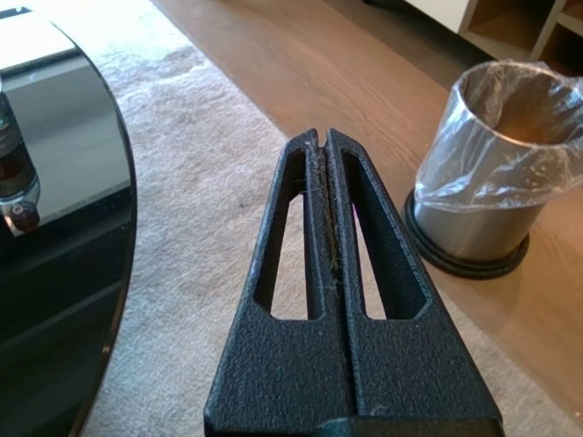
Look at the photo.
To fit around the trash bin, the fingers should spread 0.194m.
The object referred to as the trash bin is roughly 0.369m long.
